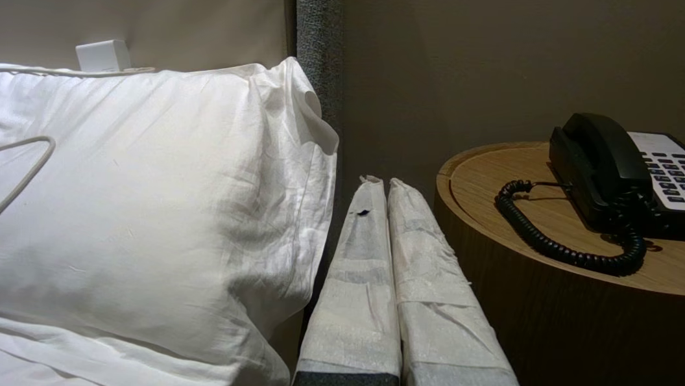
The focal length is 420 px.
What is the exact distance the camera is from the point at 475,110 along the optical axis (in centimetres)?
80.7

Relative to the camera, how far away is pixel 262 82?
554 mm

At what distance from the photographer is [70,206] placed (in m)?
0.350

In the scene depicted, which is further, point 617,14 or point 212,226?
point 617,14

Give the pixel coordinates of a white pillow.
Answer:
(124, 202)

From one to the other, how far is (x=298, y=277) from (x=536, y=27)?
2.019ft

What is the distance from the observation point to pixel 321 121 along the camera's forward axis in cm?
52.2

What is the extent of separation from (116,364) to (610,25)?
0.854 m

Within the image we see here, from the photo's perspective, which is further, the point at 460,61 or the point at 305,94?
the point at 460,61

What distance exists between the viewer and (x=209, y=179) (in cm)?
39.0

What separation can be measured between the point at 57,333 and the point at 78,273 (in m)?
0.047

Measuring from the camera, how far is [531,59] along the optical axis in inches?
29.93

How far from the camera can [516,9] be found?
2.393 feet

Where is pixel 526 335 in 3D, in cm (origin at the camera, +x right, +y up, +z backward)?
(19.1, -14.8, -42.6)

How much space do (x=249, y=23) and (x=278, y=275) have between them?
379 millimetres

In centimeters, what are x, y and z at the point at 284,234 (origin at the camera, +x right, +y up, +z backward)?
(-6.1, -4.5, -44.7)

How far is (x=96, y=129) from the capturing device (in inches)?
17.31

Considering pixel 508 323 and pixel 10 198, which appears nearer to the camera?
pixel 10 198
